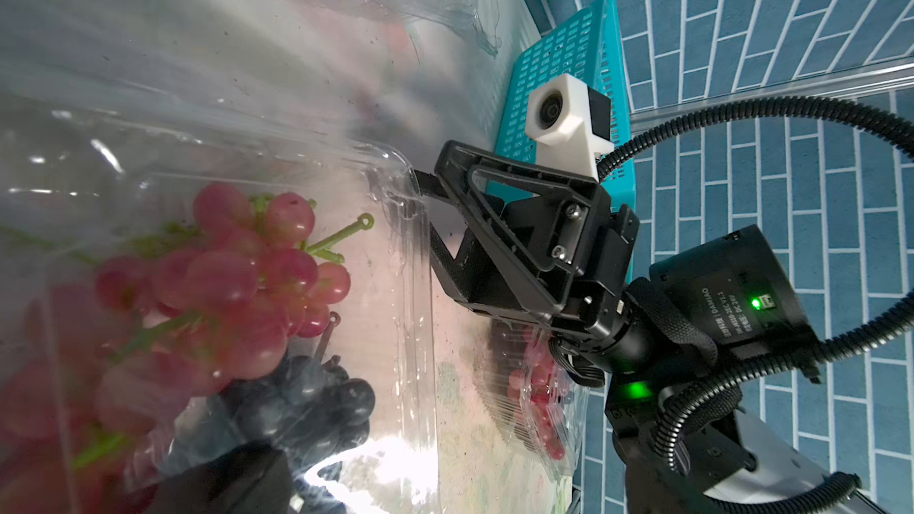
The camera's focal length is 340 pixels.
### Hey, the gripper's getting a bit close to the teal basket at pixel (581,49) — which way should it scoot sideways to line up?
Right

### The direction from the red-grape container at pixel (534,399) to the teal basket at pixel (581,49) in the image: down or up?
Up

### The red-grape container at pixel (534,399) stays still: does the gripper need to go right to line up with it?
Yes

